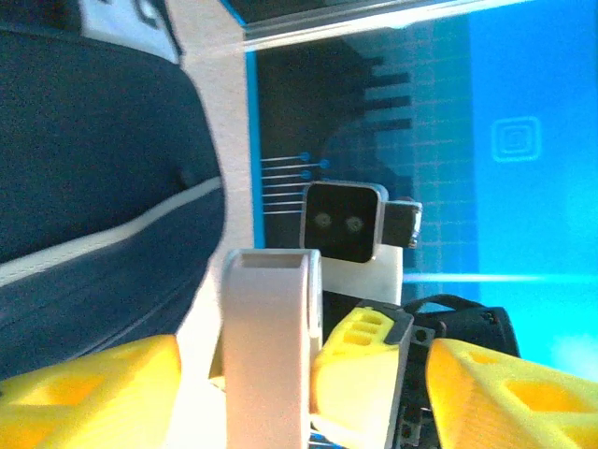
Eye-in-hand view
Input: is pixel (410,354) more distant from the lens than pixel (214,324)
Reply YES or NO.
Output: NO
Input: camera to pixel (61,296) distance pls
Output: approx. 17.6 cm
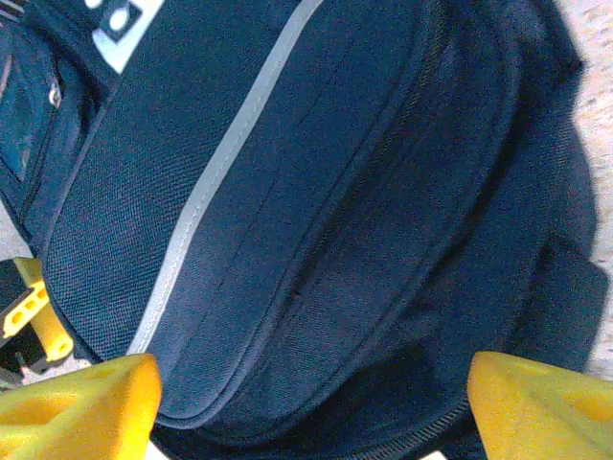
Input: is pixel (578,386) more distant from the lens than pixel (445,119)
Reply YES or NO.
Output: NO
Input: camera to pixel (67,62) distance pls
Output: approx. 26.2 cm
